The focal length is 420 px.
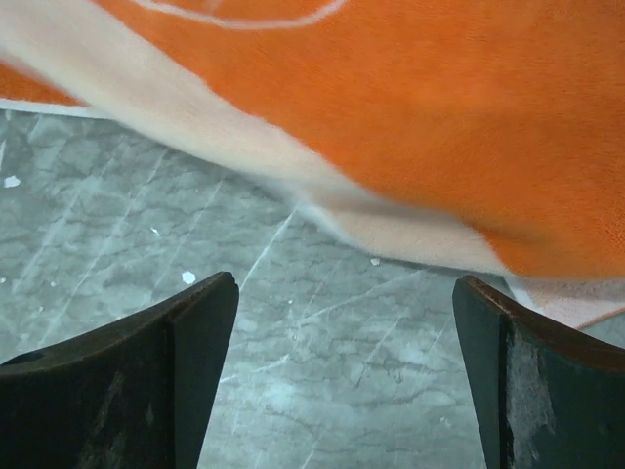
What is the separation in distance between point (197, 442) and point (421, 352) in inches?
4.86

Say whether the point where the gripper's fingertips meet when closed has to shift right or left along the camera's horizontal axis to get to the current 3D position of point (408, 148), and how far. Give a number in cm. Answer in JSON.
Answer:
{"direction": "right", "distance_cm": 3.0}

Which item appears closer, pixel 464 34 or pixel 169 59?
pixel 464 34

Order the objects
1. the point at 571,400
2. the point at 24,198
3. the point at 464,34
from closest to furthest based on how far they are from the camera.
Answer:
the point at 571,400, the point at 464,34, the point at 24,198

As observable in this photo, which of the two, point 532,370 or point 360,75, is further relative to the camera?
point 360,75

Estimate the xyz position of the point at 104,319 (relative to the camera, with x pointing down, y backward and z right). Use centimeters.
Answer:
(4.5, -23.8, -10.9)

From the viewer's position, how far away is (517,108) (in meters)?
0.17

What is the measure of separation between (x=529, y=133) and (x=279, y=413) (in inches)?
7.07

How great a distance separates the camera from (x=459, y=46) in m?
0.18

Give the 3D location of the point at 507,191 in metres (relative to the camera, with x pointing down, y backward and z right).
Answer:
(-0.017, -0.165, 0.080)

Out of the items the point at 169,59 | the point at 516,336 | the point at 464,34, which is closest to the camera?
the point at 516,336

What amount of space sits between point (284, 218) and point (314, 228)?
0.65 inches

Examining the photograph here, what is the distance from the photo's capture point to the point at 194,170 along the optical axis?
0.753 feet

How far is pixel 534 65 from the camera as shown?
0.17 m

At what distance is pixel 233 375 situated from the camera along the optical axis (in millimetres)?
225

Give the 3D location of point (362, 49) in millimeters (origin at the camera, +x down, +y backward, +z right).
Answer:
(-86, -194, 24)

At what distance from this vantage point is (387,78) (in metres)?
0.19

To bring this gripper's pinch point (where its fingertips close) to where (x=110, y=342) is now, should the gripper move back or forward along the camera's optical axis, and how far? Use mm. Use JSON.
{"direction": "back", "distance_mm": 58}

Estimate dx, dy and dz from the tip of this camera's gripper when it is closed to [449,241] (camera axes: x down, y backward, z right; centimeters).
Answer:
(-1.5, -3.7, 5.1)

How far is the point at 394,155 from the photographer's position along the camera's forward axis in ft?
0.59

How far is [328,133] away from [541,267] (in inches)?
4.29

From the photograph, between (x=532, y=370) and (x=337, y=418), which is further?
(x=337, y=418)

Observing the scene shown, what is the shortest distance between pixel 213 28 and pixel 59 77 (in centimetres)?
8.4

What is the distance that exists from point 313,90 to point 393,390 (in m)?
0.15

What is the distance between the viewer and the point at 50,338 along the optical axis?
243mm

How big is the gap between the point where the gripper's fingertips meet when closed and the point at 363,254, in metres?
0.07

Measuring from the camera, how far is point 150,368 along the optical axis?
0.308ft
